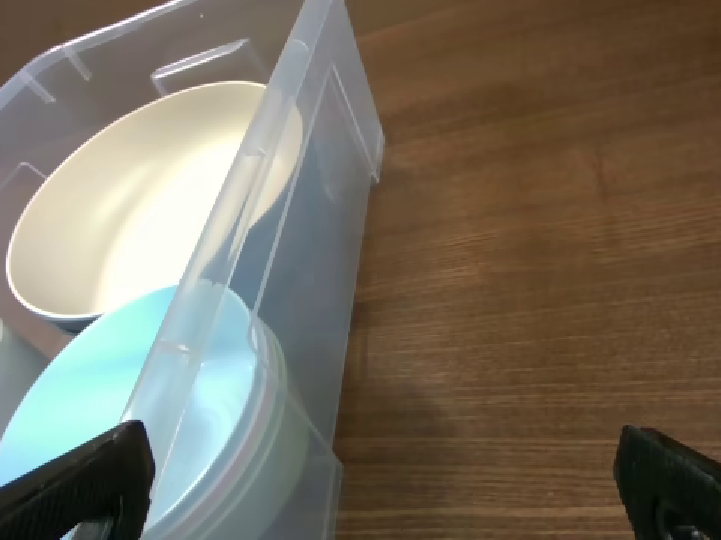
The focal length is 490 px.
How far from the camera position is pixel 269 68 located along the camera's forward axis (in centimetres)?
38.7

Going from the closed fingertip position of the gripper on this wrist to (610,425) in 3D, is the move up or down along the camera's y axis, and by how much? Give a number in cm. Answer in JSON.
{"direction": "down", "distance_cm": 3.0}

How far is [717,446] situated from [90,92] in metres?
0.479

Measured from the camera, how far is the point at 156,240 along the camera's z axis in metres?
0.359

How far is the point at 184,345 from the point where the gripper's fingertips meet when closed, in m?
0.068

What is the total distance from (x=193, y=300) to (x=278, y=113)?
97 mm

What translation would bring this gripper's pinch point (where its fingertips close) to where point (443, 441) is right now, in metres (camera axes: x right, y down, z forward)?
(0.031, 0.043, 0.123)

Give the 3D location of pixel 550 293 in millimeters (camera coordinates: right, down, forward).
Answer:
(98, 12, 245)

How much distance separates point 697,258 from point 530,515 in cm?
14.7

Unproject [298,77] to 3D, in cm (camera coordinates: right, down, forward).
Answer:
(-2.8, -8.8, 22.5)

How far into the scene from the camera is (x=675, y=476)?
74 mm

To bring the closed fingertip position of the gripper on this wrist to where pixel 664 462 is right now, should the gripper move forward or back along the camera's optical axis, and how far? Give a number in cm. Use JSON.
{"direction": "back", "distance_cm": 1.8}

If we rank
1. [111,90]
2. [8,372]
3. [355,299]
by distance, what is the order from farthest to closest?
[111,90], [355,299], [8,372]

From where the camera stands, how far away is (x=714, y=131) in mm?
271

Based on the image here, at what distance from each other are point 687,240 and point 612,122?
0.368 ft

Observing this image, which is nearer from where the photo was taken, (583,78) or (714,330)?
(714,330)

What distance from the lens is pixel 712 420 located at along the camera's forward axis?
0.180m

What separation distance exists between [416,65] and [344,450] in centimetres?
36.4

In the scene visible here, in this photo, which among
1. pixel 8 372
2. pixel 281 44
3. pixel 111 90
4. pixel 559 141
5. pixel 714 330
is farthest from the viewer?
pixel 111 90

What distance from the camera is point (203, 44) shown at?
37.9cm

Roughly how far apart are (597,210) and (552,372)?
106 mm

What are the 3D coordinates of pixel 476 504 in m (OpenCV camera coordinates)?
(0.048, 0.096, 0.195)

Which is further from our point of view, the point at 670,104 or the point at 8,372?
the point at 670,104

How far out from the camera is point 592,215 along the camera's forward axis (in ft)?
0.874

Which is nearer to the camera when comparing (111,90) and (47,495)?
(47,495)

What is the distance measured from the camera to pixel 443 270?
28.3 cm

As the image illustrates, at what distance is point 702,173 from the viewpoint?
0.255 metres
